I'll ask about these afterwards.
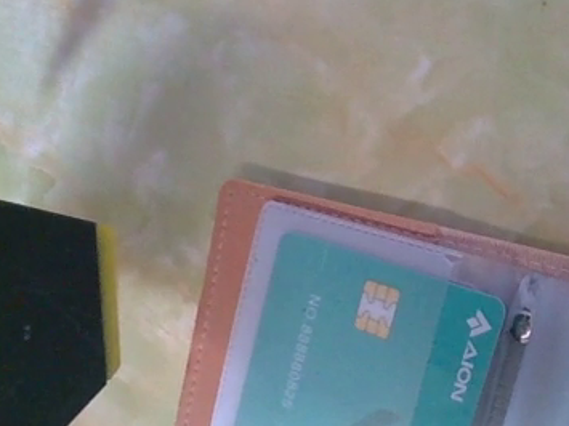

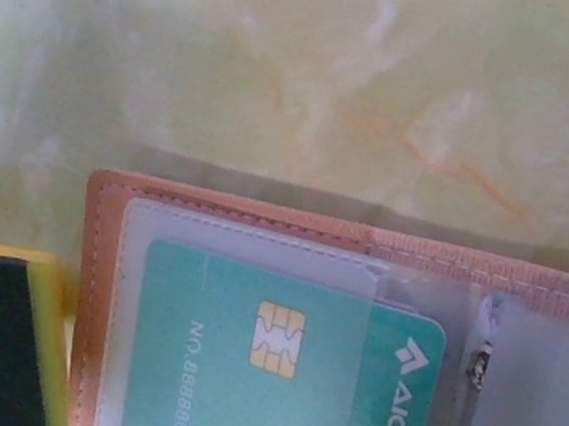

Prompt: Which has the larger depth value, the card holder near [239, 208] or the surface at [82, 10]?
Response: the surface at [82, 10]

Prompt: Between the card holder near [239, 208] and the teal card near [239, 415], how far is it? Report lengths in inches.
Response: about 1.4in

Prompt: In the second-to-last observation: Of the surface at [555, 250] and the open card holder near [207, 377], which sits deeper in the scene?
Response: the open card holder near [207, 377]

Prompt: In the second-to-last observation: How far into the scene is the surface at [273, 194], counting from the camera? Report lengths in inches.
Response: about 6.2in

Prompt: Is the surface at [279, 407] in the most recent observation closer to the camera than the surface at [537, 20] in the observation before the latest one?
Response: yes

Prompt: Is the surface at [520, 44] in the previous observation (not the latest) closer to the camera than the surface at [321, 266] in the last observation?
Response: no

